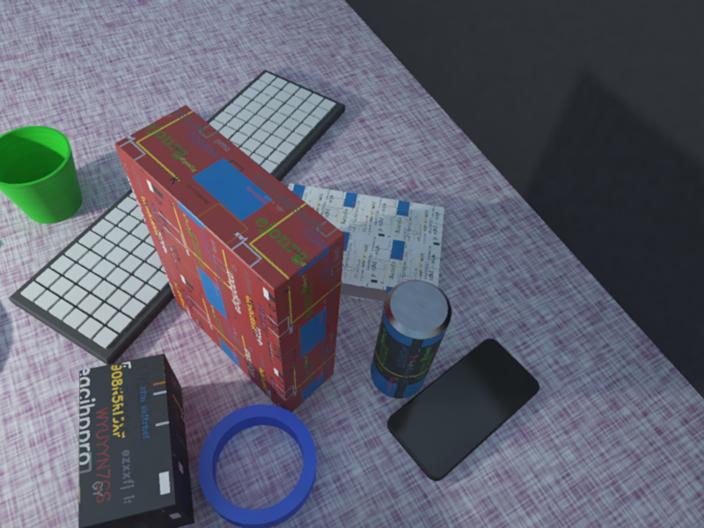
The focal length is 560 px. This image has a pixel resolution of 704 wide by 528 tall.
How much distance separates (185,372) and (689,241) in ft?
1.56

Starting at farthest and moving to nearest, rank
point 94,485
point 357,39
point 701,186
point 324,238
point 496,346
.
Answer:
point 357,39 > point 496,346 > point 701,186 > point 94,485 > point 324,238

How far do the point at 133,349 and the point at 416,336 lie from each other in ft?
0.95

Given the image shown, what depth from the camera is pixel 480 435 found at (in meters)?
0.51

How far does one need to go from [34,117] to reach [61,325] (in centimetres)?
32.5

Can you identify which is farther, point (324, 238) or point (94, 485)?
point (94, 485)

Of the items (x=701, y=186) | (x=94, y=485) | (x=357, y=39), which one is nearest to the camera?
(x=94, y=485)

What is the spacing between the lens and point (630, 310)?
1.949 feet

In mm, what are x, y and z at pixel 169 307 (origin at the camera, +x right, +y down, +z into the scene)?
(-187, 45, 572)

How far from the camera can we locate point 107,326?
1.774 feet

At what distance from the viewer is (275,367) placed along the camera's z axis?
0.44 meters

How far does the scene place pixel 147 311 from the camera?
0.55 meters

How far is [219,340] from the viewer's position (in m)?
0.53

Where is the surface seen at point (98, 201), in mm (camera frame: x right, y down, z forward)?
(-291, -71, 643)

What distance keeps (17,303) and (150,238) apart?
139 millimetres

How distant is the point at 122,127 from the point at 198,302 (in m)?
0.34

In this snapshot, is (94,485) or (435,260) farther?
(435,260)

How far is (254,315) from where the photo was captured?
39.1cm

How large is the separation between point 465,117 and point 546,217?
0.563 feet

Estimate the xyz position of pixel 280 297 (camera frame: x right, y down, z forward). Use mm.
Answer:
(-44, 20, 342)

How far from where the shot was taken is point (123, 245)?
0.59m

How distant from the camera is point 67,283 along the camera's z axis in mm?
561
